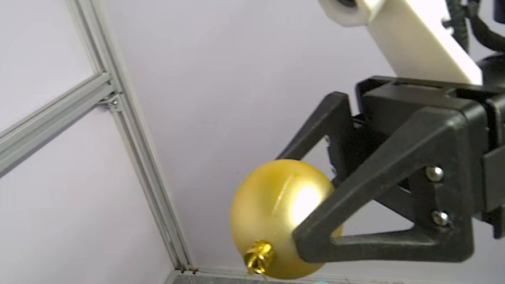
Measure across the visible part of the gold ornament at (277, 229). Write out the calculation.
True size ≈ 5.0 cm
Edge pixels: (271, 277), (287, 160)
Size in pixels = √((287 − 271)² + (277 − 160)²) = 118 px
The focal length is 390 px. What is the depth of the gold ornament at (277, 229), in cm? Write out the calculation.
Distance = focal length × true size / size in pixels = 390 × 5.0 / 118 = 16.5 cm
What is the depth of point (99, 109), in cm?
67.1
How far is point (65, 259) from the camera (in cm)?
60.5
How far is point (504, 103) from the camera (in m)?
0.149
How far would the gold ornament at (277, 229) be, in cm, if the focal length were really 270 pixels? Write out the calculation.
Distance = focal length × true size / size in pixels = 270 × 5.0 / 118 = 11.4 cm
